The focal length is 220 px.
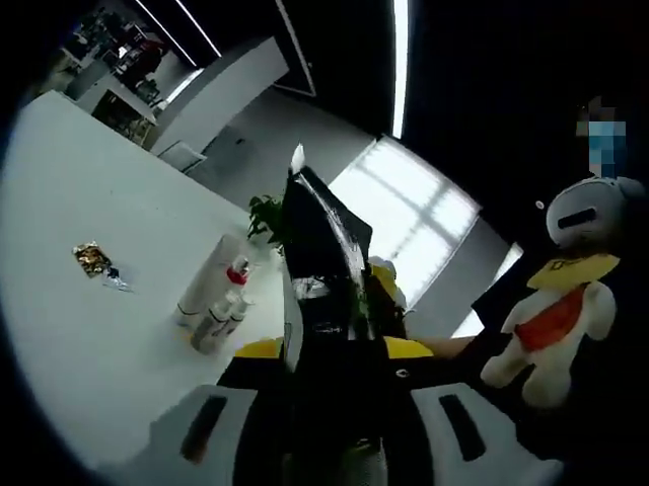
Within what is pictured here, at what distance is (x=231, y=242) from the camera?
283mm

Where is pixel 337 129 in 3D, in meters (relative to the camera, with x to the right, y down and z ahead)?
(0.114, -1.716, 2.927)

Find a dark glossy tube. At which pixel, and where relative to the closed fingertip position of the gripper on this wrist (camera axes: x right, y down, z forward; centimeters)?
(322, 248), offset (-0.1, -4.7, -2.0)

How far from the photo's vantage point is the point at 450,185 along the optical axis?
256.0 centimetres

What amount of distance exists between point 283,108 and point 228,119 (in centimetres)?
106.2

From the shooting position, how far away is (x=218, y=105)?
2165mm

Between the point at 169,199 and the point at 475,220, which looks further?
the point at 475,220

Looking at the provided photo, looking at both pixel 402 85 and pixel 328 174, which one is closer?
pixel 402 85

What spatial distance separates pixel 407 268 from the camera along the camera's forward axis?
246.7 centimetres

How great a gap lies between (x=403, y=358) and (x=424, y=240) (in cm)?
267.7

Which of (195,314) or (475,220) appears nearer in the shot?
(195,314)

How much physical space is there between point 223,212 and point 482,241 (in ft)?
9.422

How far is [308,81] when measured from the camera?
8.820 ft

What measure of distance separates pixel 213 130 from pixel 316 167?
162.9 centimetres

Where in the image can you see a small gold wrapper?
(93, 260)

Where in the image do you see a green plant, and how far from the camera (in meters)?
(266, 215), 1.074 meters

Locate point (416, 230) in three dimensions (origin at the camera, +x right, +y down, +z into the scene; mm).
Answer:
(1085, -152, 2535)

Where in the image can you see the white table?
(91, 172)

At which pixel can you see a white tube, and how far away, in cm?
[208,278], 27.8 cm

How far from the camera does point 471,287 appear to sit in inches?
87.23

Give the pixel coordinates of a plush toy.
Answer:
(556, 309)

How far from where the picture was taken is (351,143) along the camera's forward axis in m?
2.858

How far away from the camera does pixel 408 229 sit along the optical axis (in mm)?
2554
